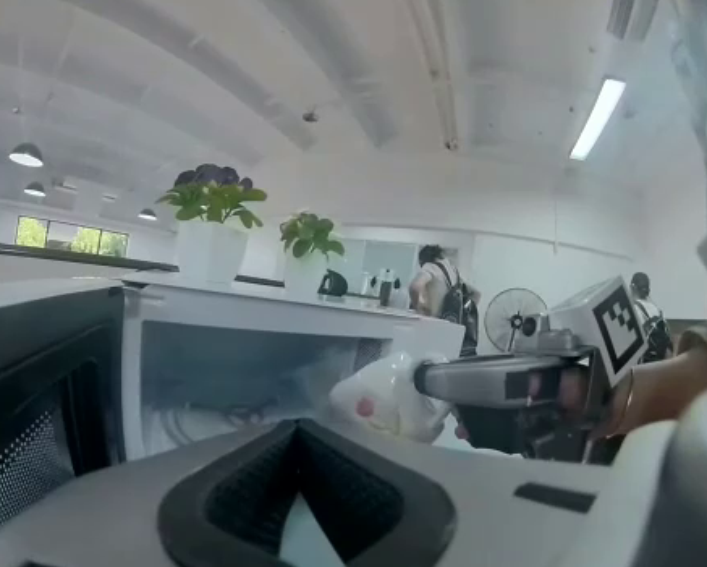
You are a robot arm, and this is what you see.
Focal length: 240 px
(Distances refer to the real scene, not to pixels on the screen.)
Could you work out the distance between pixel <356, 456> and pixel <345, 201>?
=> About 407.7 centimetres
Could you work out the distance between pixel <139, 279> and pixel <206, 227>?
=> About 11.0 centimetres
Could you work out the distance between pixel <306, 282> and pixel <384, 76>?
=> About 315.4 centimetres
Camera distance of pixel <345, 201>?
=> About 390.5 centimetres
For pixel <356, 456> and pixel <206, 227>, whose distance to the camera is larger?
=> Pixel <206, 227>
i need the depth for pixel <188, 107>
=> About 271.2 centimetres
Is the gap between the camera and pixel <384, 76> smaller than 200 centimetres? Return a boolean.
=> False
